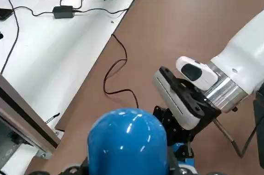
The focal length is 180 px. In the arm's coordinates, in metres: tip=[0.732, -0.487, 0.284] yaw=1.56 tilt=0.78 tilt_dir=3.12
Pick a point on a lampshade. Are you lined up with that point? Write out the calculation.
Lampshade: at (125, 152)
Spot straight below the gripper: (133, 153)
Error right in the image ≈ 0.000 m
Error up in the image ≈ -0.020 m
Image right, in the arm's axes = (cos(yaw), sin(yaw)) = (cos(1.56), sin(1.56)) = (0.011, 1.000)
Image up, in the arm's axes = (-sin(yaw), cos(yaw)) = (-1.000, 0.011)
Move = error right * image right + error up * image up = 0.000 * (0.011, 1.000) + (-0.020) * (-1.000, 0.011) = (0.020, 0.000) m
New position = tip + move = (0.732, -0.487) + (0.020, 0.000) = (0.752, -0.487) m
Distance to move = sqrt(0.020^2 + 0.000^2) = 0.02000 m
Lined up (within 0.02 m)? 0.02000 >= 0.02, so no
